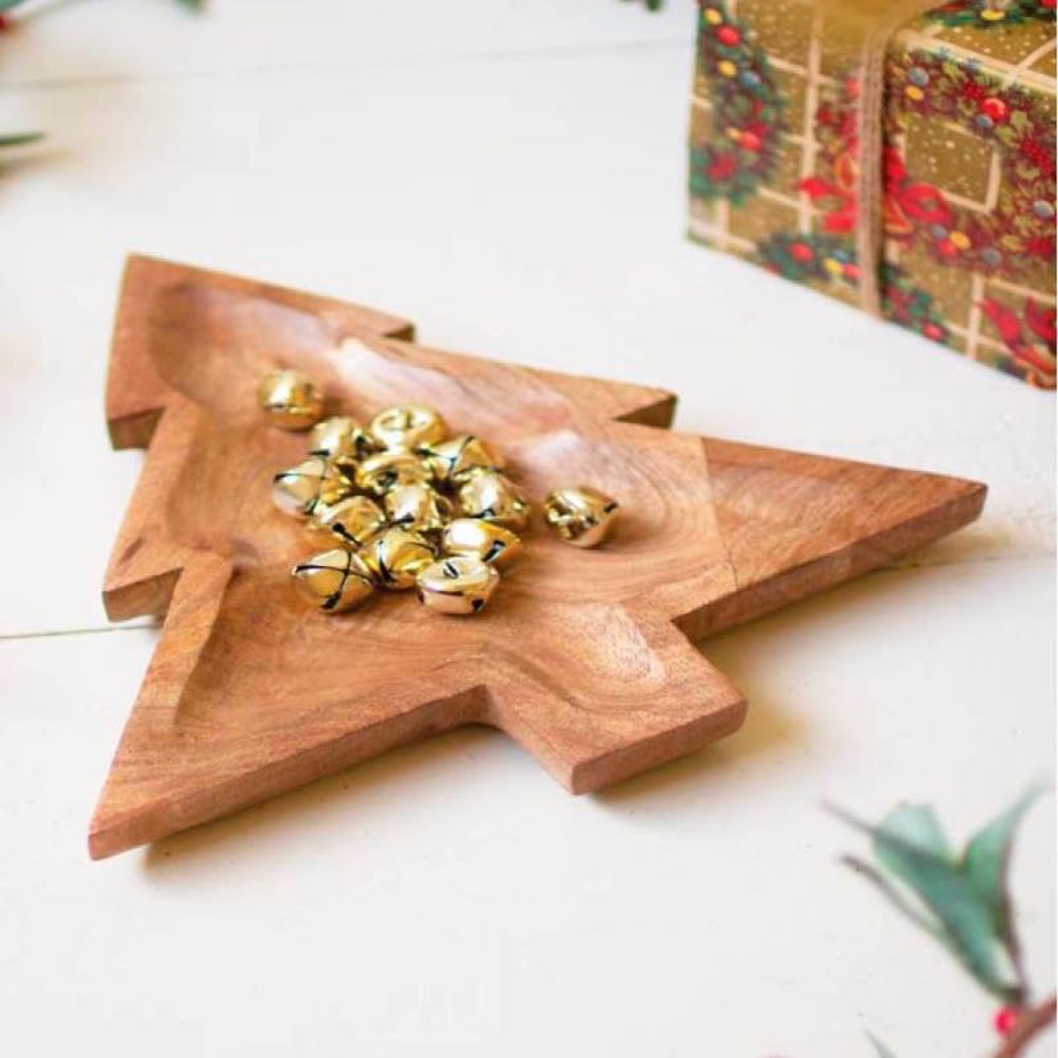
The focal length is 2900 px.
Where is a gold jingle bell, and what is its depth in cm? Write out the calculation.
Position in the image: (333, 581)
Edge pixels: (291, 578), (373, 585)
Size in pixels = √((373 − 291)² + (585 − 578)²) = 82 px
Real size ≈ 2.3 cm
Depth = focal length × real size / size in pixels = 2900 × 2.3 / 82 = 81.3 cm
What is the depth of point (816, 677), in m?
0.820
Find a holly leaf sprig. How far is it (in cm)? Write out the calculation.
Position in the image: (951, 886)
Edge pixels: (890, 812), (1025, 997)
Size in pixels = √((1025 − 890)² + (997 − 812)²) = 229 px
Real size ≈ 6.1 cm
Depth = focal length × real size / size in pixels = 2900 × 6.1 / 229 = 77.2 cm
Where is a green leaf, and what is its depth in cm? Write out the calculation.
Position in the image: (944, 894)
Edge pixels: (889, 813), (1017, 997)
Size in pixels = √((1017 − 889)² + (997 − 813)²) = 224 px
Real size ≈ 5.9 cm
Depth = focal length × real size / size in pixels = 2900 × 5.9 / 224 = 76.4 cm
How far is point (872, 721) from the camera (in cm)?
80.9
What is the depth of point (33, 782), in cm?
79.0
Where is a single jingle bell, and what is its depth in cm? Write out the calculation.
Position in the image: (456, 585)
Edge pixels: (415, 590), (499, 579)
Size in pixels = √((499 − 415)² + (590 − 579)²) = 85 px
Real size ≈ 2.3 cm
Depth = focal length × real size / size in pixels = 2900 × 2.3 / 85 = 78.5 cm
